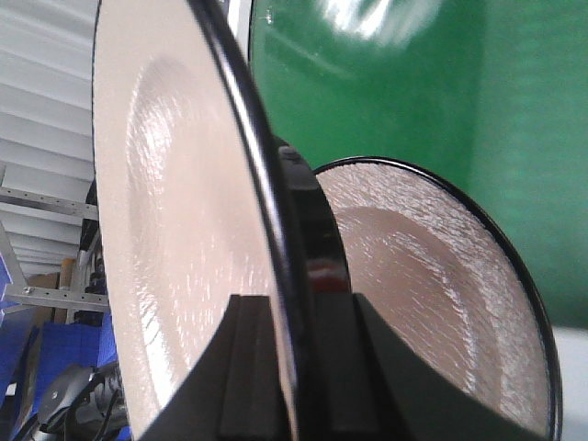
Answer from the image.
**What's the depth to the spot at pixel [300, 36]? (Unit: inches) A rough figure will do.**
The depth is 30in.

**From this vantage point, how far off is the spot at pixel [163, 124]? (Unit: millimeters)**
Around 186mm.

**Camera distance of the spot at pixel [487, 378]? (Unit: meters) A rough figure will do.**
I'd say 0.20m.

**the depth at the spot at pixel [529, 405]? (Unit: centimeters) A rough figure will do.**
That's 18cm.

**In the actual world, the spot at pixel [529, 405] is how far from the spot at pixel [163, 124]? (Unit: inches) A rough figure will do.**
Roughly 7in.

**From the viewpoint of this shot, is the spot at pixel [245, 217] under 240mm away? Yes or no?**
yes

